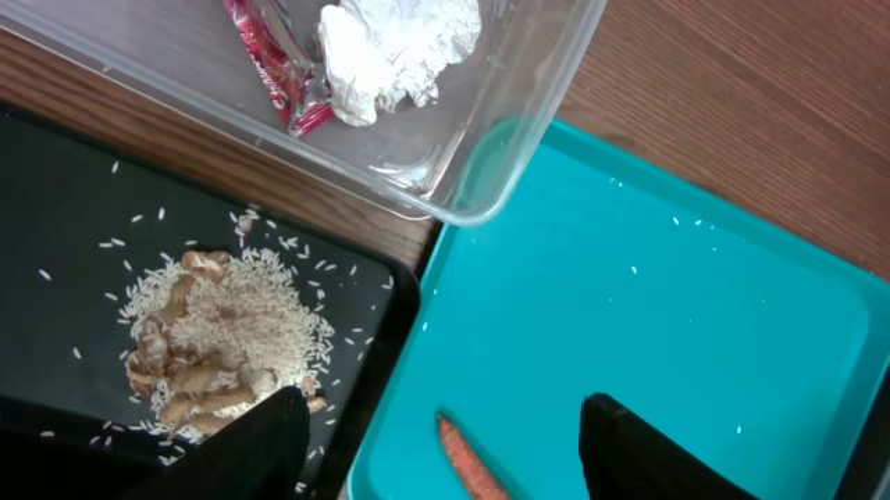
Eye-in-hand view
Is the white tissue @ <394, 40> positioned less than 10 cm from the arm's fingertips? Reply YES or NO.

NO

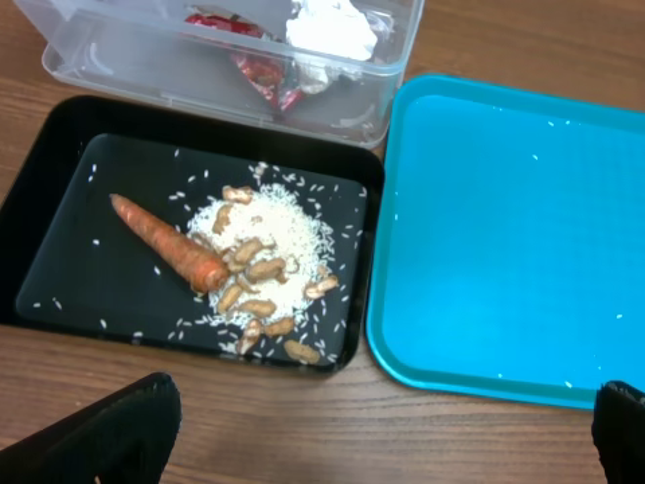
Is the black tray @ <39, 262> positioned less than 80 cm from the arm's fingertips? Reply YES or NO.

YES

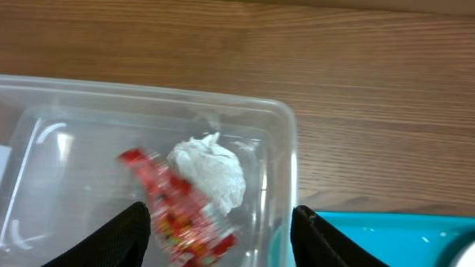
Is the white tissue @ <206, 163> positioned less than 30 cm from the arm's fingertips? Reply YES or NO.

YES

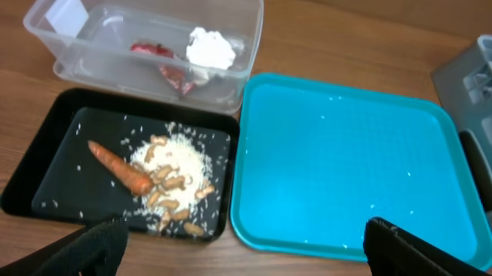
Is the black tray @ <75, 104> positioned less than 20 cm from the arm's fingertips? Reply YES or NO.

NO

